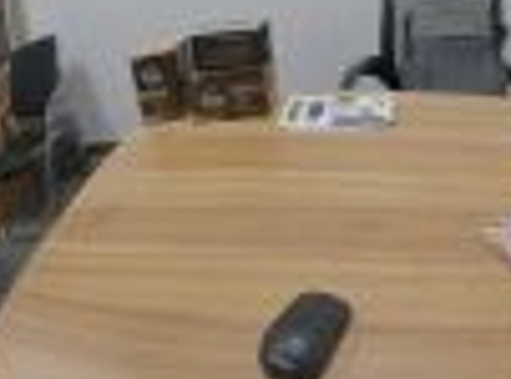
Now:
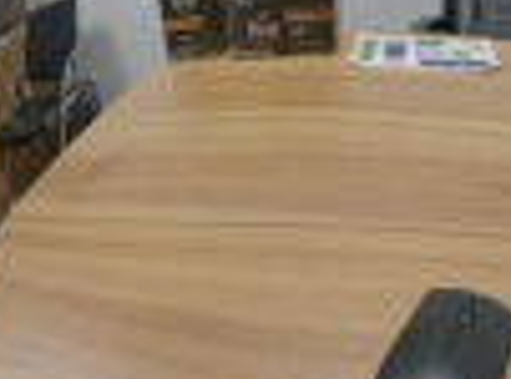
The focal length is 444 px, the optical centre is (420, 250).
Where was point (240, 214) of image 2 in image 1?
[197, 249]
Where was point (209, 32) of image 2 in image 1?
[173, 101]
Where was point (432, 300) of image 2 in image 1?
[301, 298]
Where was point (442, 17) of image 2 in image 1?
[380, 56]
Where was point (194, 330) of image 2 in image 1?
[171, 320]
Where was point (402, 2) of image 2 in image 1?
[349, 38]
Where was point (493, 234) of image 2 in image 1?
[352, 257]
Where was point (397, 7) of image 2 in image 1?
[344, 44]
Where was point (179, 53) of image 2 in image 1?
[151, 116]
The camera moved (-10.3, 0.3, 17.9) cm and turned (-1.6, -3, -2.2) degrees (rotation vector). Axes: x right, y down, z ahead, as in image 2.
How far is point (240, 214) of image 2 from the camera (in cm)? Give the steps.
Same point in image 1: (197, 249)
Lens distortion: too large to triangulate
Estimated depth ~ 32.1 cm
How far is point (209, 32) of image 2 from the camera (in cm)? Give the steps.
Same point in image 1: (173, 101)
Lens distortion: too large to triangulate
Estimated depth ~ 54.0 cm
